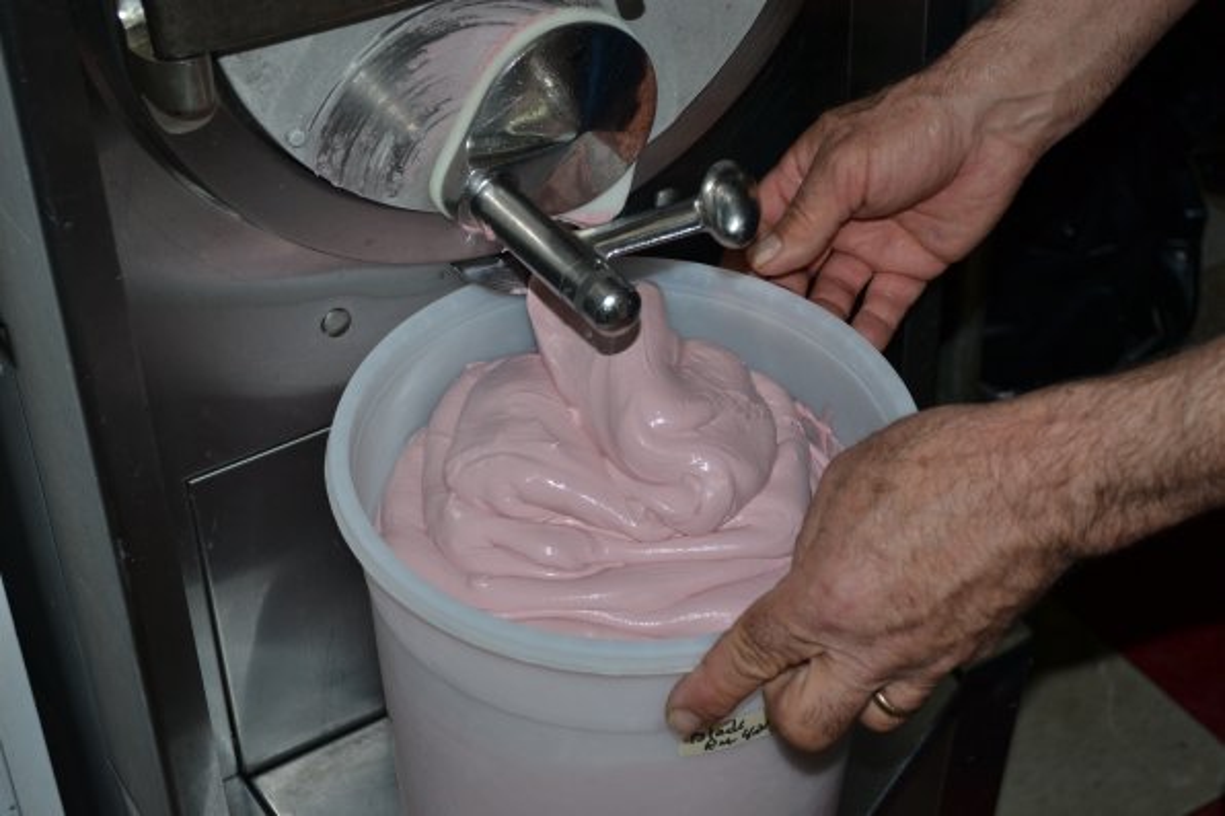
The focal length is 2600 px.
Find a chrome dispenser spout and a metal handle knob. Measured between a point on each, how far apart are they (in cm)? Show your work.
Chrome dispenser spout: at (558, 157), depth ≈ 119.3 cm
Metal handle knob: at (687, 218), depth ≈ 116.9 cm
Offset across the image ≈ 6.6 cm
Depth offset = 119.3 − 116.9 = 2.4 cm
Total distance = √(offset across the image² + depth offset²) = √(6.6² + 2.4²) = 7.0 cm
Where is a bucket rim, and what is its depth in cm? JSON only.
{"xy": [518, 632], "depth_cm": 111.6}
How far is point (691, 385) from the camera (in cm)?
123.5
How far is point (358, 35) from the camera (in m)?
1.117
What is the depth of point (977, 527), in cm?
112.5
